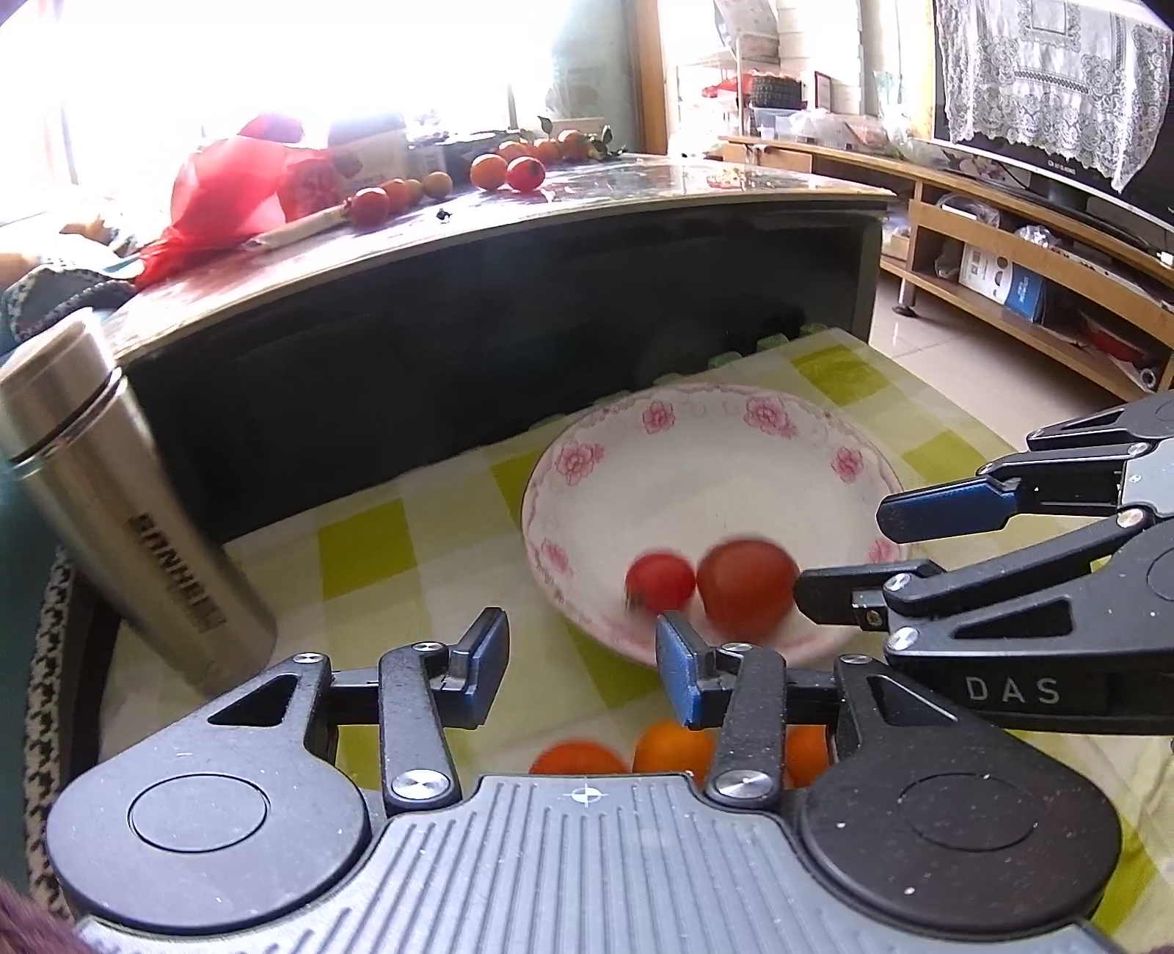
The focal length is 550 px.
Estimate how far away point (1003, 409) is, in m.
0.824
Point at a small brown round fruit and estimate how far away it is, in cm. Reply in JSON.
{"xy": [438, 183], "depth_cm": 40.1}
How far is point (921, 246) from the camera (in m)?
1.041
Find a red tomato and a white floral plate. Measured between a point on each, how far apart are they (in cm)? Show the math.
Red tomato: pixel (743, 577), depth ≈ 19.9 cm
White floral plate: pixel (682, 468), depth ≈ 29.3 cm
Offset across the image ≈ 4.6 cm
Depth offset = 29.3 - 19.9 = 9.4 cm
Distance = √(offset across the image² + depth offset²) = √(4.6² + 9.4²) = 10.5 cm
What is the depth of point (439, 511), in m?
0.299
